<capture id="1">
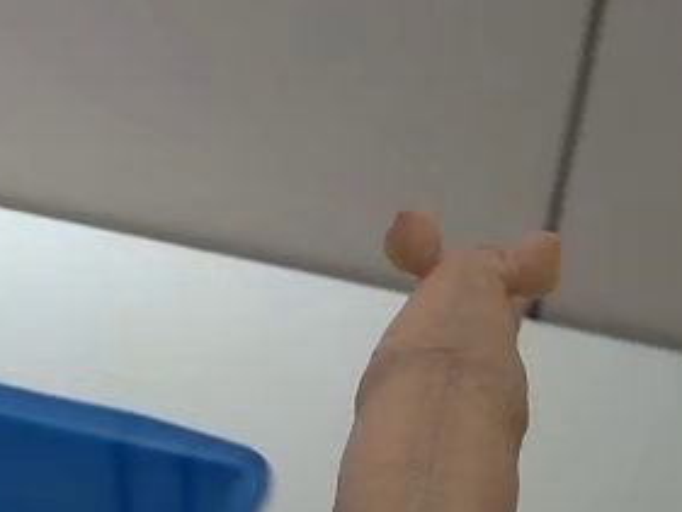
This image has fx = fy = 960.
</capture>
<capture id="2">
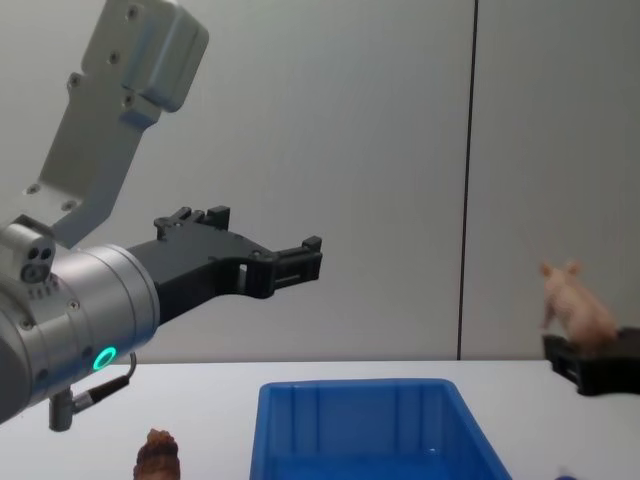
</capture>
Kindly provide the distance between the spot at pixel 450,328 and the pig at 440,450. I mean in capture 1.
0.9 inches
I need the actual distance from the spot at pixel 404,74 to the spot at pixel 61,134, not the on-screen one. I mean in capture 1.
8.1 inches
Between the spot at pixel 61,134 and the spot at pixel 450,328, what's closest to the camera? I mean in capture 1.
the spot at pixel 450,328
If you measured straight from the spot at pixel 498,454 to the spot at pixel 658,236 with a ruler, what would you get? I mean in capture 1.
14.2 inches
